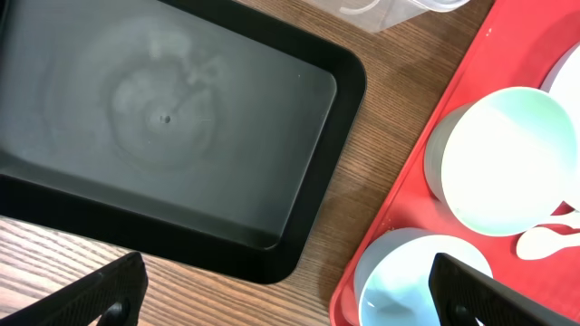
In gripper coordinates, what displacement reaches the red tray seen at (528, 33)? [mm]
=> Measured from the fingertips in gripper coordinates, the red tray seen at (528, 33) lies 215 mm to the right, 63 mm up and 217 mm forward.
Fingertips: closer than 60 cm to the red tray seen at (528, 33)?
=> yes
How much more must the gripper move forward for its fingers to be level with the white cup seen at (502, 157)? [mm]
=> Close to 178 mm.
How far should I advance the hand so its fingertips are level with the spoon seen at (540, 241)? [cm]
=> 15.8 cm along the approach axis.
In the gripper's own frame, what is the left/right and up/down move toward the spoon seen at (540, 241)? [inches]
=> The alignment correction needed for the spoon seen at (540, 241) in the gripper's own frame is 9.9 in to the right and 5.0 in down.
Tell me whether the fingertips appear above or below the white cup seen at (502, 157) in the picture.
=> In the picture, the fingertips are below the white cup seen at (502, 157).
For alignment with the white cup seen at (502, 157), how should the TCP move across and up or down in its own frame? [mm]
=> Move the gripper 199 mm to the right and 43 mm down.
